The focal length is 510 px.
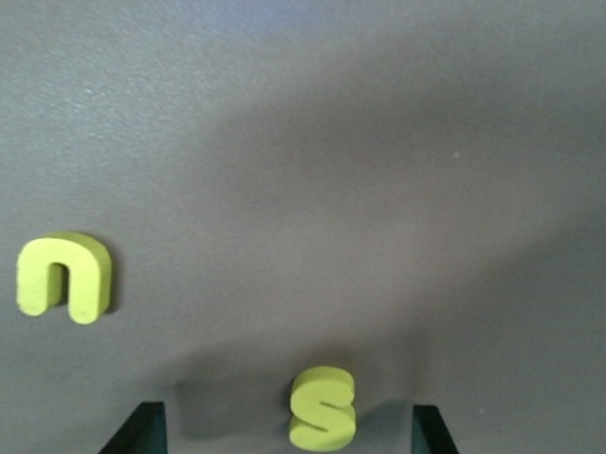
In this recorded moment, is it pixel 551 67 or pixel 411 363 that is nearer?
pixel 551 67

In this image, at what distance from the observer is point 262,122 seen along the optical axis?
14.0cm

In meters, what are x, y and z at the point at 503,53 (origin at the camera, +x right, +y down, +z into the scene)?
(0.053, -0.045, 0.132)

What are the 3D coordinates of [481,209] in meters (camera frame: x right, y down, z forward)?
(0.050, -0.005, 0.141)

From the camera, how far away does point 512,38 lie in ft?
0.43

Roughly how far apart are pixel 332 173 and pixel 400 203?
0.83 inches

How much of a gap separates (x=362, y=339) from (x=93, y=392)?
86 millimetres

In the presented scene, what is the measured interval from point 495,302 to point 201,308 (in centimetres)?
8.7

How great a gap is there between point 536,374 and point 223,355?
0.10 meters

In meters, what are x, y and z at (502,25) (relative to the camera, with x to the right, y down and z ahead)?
(0.052, -0.052, 0.130)

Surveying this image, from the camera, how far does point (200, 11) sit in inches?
5.29

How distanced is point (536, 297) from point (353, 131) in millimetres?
72

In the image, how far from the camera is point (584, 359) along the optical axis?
0.490 ft

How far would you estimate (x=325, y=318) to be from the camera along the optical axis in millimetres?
151

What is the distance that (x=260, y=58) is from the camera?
136mm

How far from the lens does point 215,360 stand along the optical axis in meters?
0.16

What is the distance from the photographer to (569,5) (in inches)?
5.05

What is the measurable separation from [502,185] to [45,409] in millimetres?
155

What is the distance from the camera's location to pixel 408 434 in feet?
0.52
